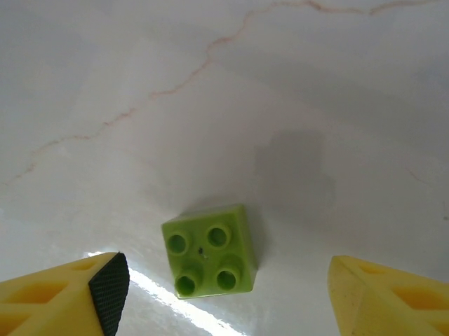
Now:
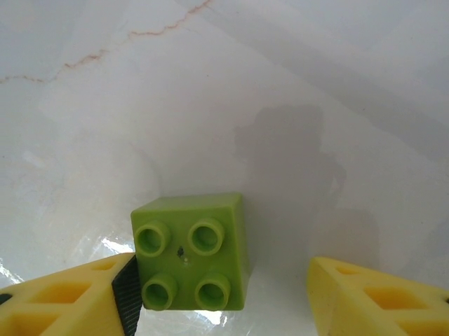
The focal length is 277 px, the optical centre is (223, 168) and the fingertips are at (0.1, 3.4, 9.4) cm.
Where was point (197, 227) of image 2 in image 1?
[210, 229]
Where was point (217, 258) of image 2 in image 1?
[227, 251]
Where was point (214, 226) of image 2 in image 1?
[223, 227]
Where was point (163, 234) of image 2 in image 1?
[187, 237]
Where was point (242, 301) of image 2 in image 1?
[250, 283]
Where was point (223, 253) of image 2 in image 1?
[231, 247]
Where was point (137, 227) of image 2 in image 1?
[167, 234]
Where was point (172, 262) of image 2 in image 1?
[195, 258]
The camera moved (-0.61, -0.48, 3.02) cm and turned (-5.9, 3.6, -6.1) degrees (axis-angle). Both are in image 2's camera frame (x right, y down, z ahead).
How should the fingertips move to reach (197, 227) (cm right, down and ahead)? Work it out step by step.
Same point in image 1: (210, 229)
Lens distortion: small
Without the rotation = (210, 229) rotated by (5.9, -3.6, 6.1) degrees = (188, 197)
Shift in y = 197 - 227 = -30 px
Pixels from centre = 197 - 168 = 29 px
Depth = (focal length * move down - pixels from centre * move ahead) / shift = (277 * (-0.48) - 29 * 3.02) / (-30) = (-132.96 - 87.58) / (-30) = -220.54 / (-30) = 7.4 cm
Right of the camera = (x - centre x) * depth / focal length = (197 - 223) * 7.4 / 277 = -0.7 cm
Down from the camera = (y - centre y) * depth / focal length = (227 - 168) * 7.4 / 277 = 1.6 cm
From the fingertips = (right, down, depth) - fingertips = (-0.7, 1.6, 7.4) - (0.1, 3.4, 9.4) = (-0.8, -1.8, -2.0) cm
Would the fingertips close on that exact spot? no
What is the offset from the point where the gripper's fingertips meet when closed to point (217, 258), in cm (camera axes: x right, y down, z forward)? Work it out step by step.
Same point in image 1: (227, 251)
Lens distortion: small
Without the rotation = (227, 251) rotated by (5.9, -3.6, 6.1) degrees = (203, 220)
Shift in y = 220 - 258 = -38 px
Pixels from centre = 220 - 168 = 52 px
Depth = (focal length * move down - pixels from centre * move ahead) / shift = (277 * (-0.48) - 52 * 3.02) / (-38) = (-132.96 - 157.04) / (-38) = -290 / (-38) = 7.6 cm
Right of the camera = (x - centre x) * depth / focal length = (217 - 223) * 7.6 / 277 = -0.2 cm
Down from the camera = (y - centre y) * depth / focal length = (258 - 168) * 7.6 / 277 = 2.5 cm
From the fingertips = (right, down, depth) - fingertips = (-0.2, 2.5, 7.6) - (0.1, 3.4, 9.4) = (-0.3, -0.9, -1.8) cm
Would the fingertips close on that exact spot? maybe
